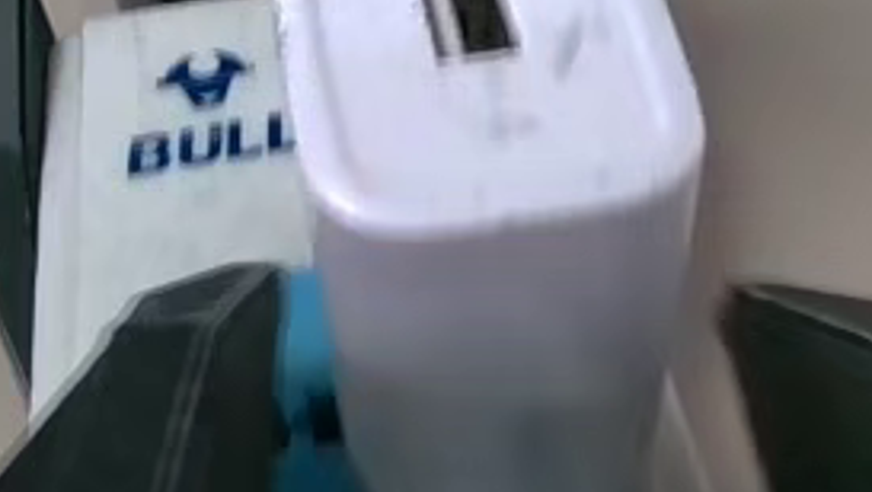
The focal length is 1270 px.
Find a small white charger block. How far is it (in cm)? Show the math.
Location: (487, 71)
Endpoints: (313, 232), (698, 168)
Apparent size = √((698 − 313)² + (232 − 168)²) = 390 px
Real size ≈ 2.2 cm
Distance from the camera = focal length × real size / apparent size = 1270 × 2.2 / 390 = 7.2 cm
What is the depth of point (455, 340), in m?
0.078
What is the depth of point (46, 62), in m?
0.149
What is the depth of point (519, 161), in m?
0.073
